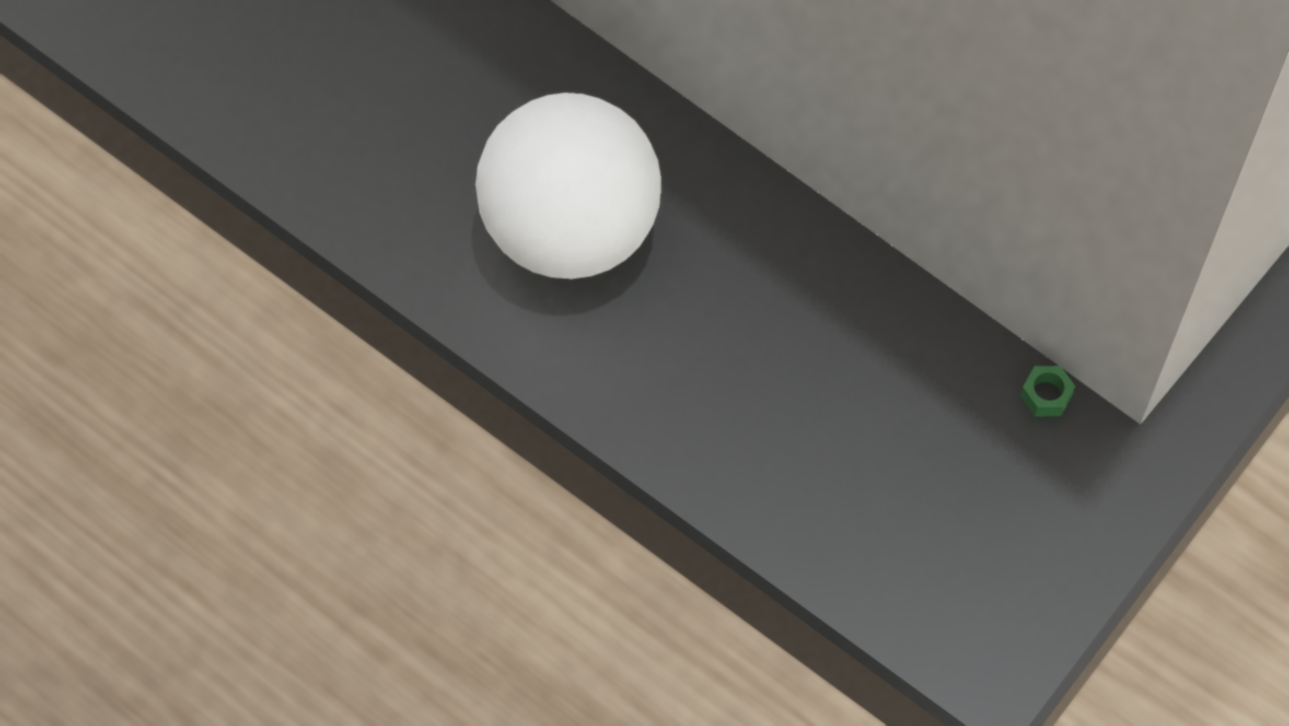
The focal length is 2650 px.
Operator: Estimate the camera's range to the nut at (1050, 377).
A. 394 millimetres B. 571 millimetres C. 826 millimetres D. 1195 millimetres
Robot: B. 571 millimetres
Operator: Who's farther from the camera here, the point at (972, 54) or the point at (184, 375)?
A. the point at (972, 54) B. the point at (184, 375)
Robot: B. the point at (184, 375)
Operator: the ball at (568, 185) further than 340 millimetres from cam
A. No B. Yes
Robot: B. Yes
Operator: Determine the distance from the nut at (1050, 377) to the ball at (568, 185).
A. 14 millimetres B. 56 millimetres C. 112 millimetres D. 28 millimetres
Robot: C. 112 millimetres
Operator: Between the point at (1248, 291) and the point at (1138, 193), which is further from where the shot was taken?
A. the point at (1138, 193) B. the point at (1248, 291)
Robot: B. the point at (1248, 291)
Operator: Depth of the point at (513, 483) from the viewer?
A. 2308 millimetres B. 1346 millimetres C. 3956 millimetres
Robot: B. 1346 millimetres
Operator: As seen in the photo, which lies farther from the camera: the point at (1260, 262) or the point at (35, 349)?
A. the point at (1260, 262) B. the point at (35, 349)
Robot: B. the point at (35, 349)
